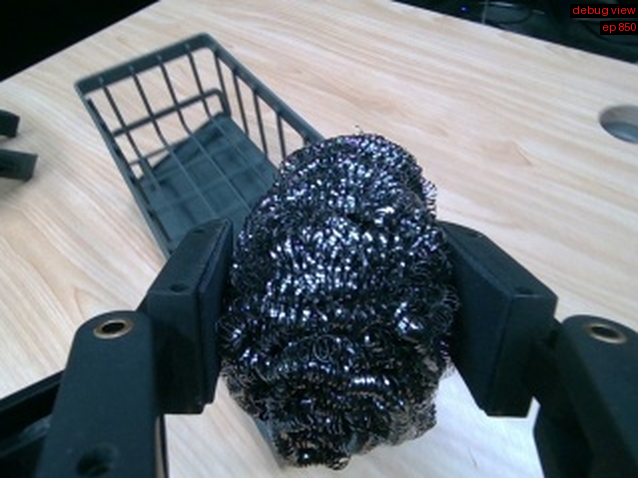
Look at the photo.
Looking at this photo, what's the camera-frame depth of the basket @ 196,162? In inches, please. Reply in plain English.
Around 12 inches.
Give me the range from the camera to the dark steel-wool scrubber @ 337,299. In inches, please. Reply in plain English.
It's roughly 3 inches from the lens.
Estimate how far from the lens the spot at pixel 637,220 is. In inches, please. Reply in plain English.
Somewhere near 11 inches.
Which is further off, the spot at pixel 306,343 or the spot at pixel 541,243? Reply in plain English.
The spot at pixel 541,243 is the farther one.
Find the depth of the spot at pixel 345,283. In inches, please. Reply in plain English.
It's roughly 3 inches from the lens.
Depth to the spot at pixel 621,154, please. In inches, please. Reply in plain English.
13 inches from the camera.
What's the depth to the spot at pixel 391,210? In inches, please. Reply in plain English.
Approximately 3 inches.
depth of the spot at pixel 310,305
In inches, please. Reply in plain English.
Close to 3 inches.
